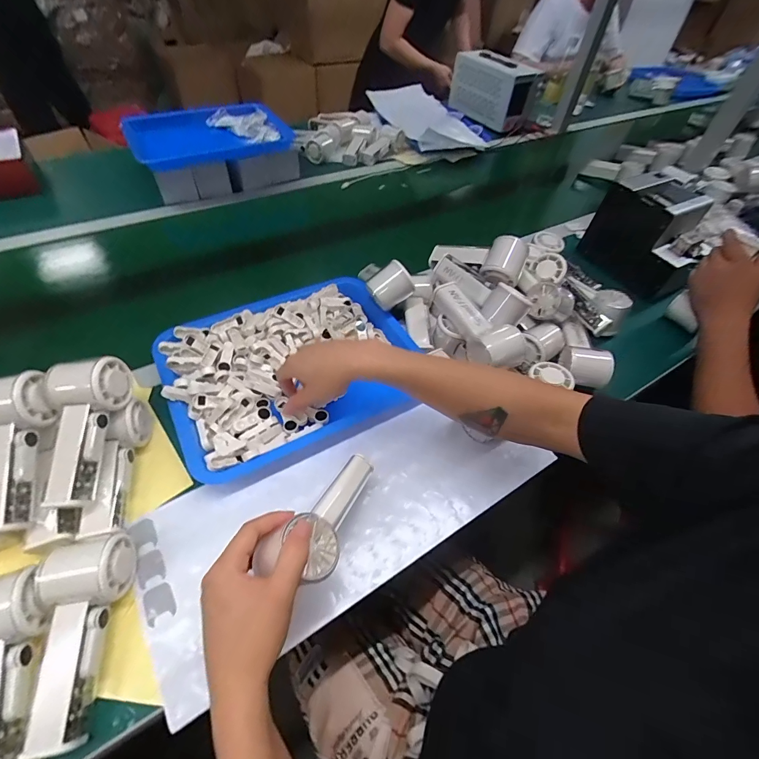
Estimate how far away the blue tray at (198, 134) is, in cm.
85.7
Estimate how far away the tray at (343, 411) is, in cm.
52.9
